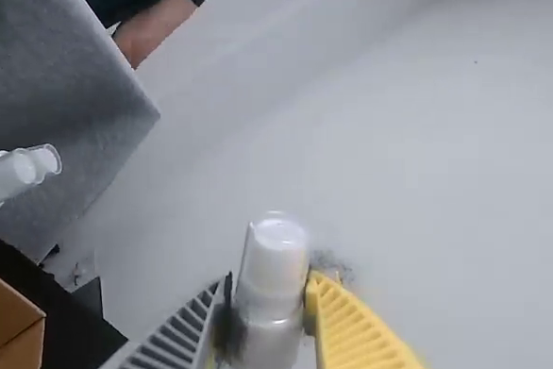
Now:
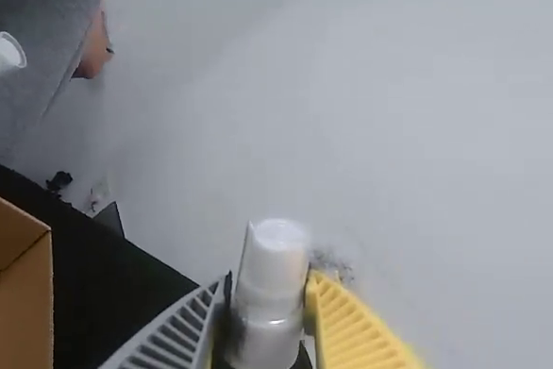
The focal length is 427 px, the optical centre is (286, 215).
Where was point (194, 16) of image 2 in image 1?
[202, 111]
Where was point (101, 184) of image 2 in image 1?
[87, 259]
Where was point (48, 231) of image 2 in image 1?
[43, 318]
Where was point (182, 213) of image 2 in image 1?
[166, 296]
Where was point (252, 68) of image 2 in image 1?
[250, 162]
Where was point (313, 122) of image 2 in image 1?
[304, 218]
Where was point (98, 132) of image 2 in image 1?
[93, 207]
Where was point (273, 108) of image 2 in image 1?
[267, 201]
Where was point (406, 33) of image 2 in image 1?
[394, 146]
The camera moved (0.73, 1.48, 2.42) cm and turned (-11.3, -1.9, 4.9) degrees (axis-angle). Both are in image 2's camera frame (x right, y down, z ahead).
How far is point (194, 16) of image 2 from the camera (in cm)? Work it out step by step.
Same point in image 1: (202, 111)
Lens distortion: small
Without the rotation = (202, 111) rotated by (11.3, 1.9, -4.9) degrees = (198, 25)
Shift in y = 25 − 16 = 9 px, too small to triangulate
Depth by eye ≈ 140.9 cm
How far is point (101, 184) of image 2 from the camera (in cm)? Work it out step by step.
Same point in image 1: (87, 259)
Lens distortion: small
Without the rotation = (87, 259) rotated by (11.3, 1.9, -4.9) degrees = (106, 191)
Shift in y = 191 − 184 = 7 px, too small to triangulate
Depth by eye ≈ 134.8 cm
